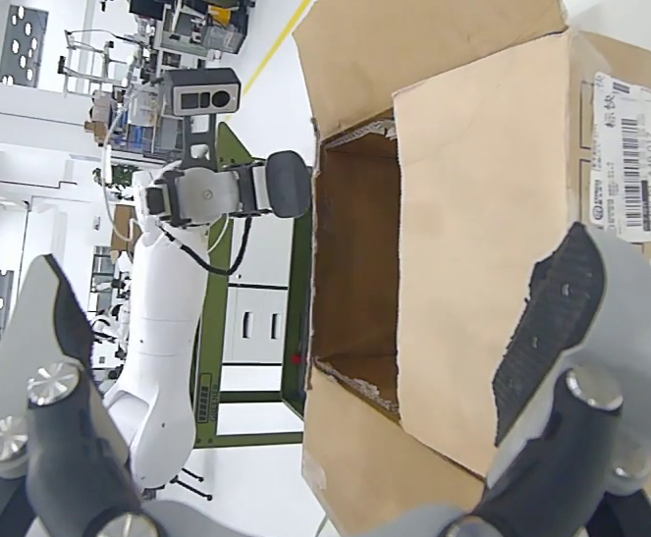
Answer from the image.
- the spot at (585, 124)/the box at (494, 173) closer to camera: the spot at (585, 124)
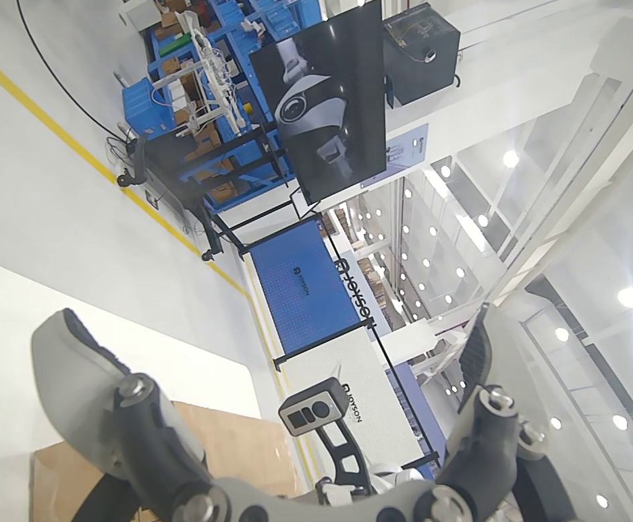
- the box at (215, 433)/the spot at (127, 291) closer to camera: the box at (215, 433)
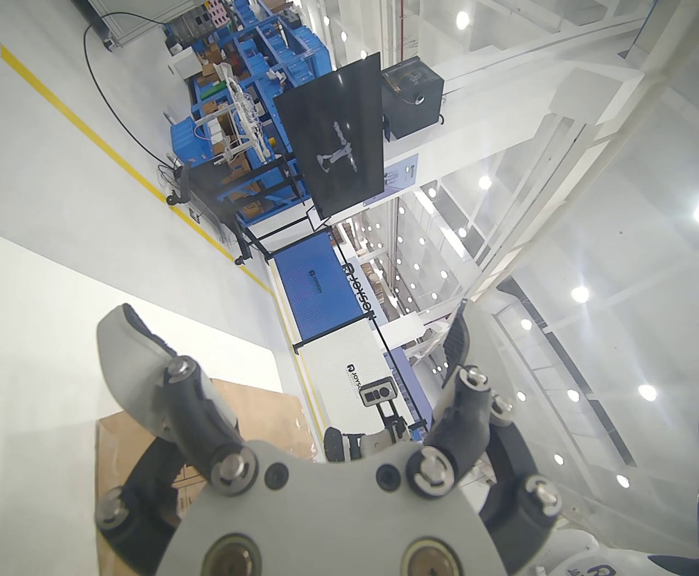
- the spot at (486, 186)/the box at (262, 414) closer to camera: the box at (262, 414)
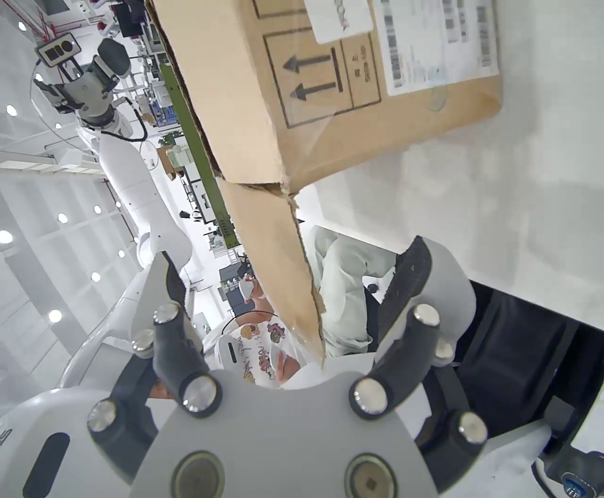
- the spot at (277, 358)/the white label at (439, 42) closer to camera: the white label at (439, 42)
